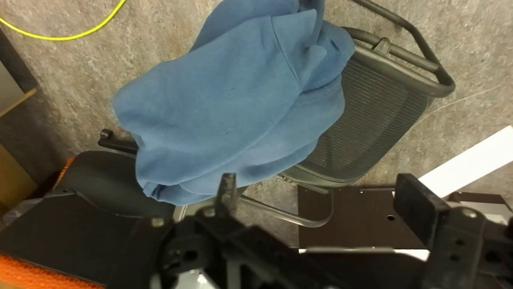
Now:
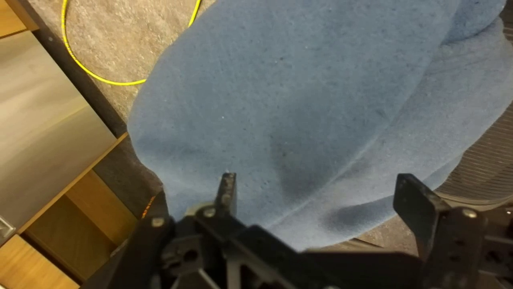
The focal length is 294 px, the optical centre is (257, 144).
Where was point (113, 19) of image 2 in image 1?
out of view
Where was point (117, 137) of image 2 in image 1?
[24, 92]
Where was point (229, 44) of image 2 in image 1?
[205, 73]
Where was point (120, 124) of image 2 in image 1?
[27, 78]
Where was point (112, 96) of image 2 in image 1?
[22, 47]
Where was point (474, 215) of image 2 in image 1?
on the gripper
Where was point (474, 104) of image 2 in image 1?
[315, 120]
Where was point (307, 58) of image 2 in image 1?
[244, 91]
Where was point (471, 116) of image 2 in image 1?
[313, 125]
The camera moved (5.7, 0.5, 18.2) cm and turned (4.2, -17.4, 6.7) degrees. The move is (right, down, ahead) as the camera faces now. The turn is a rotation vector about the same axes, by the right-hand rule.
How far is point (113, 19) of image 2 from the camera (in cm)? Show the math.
Same point in image 1: out of view, so can't triangulate
Depth by eye: about 115.8 cm
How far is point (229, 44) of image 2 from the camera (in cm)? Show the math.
Same point in image 1: (205, 73)
Lens distortion: small
With the camera's turn undone = (205, 73) rotated by (-4.2, 17.4, -6.7) degrees = (288, 97)
Parallax in x = 288 - 229 = 59 px
Pixels from centre = 288 - 257 = 31 px
Depth = (focal length * move right - pixels from centre * move ahead) / parallax = (294 * 5.7 - 31 * 18.2) / 59 = (1675.8 - 564.2) / 59 = 1111.6 / 59 = 18.8 cm
